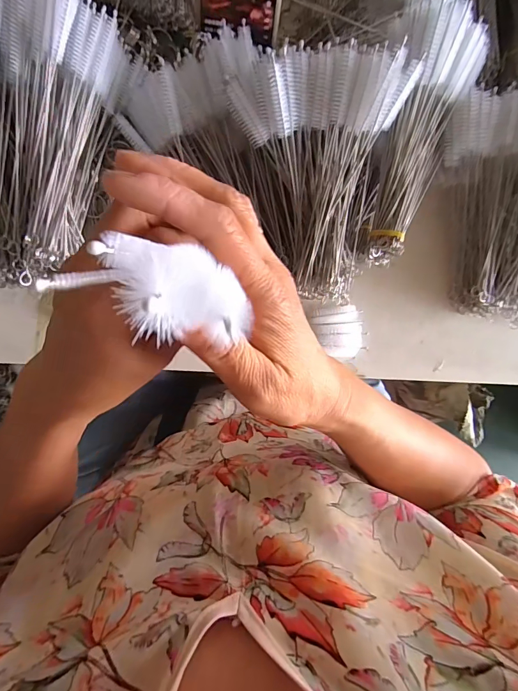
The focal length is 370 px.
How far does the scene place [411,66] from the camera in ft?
0.95

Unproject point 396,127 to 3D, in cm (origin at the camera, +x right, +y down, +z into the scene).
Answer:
(12.4, -19.6, 33.3)

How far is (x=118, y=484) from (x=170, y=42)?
0.41 m

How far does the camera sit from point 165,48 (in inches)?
14.28

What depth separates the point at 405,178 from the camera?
34.7cm

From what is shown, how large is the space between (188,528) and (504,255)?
40.9 centimetres

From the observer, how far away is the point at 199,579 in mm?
200

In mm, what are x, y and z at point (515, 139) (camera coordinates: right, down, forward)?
(257, -206, 371)

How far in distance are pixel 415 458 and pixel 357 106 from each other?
280 millimetres

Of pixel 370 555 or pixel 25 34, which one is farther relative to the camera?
pixel 25 34

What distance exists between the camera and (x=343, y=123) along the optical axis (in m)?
0.31

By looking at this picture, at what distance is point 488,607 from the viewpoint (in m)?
0.19

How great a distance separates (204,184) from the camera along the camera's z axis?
0.528 ft

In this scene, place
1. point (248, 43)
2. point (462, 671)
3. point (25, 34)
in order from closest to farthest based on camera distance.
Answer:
point (462, 671), point (25, 34), point (248, 43)

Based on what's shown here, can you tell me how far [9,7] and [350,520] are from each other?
0.43 meters

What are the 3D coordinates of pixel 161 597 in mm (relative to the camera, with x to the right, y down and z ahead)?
(-52, 134, 198)

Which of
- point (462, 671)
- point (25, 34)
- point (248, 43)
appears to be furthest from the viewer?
point (248, 43)

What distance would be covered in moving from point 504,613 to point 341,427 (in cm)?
11.4

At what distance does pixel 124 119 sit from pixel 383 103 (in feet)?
0.75

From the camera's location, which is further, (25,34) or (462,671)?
(25,34)

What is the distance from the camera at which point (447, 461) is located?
272mm

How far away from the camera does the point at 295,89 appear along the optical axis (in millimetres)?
297

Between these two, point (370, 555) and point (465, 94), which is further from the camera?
point (465, 94)
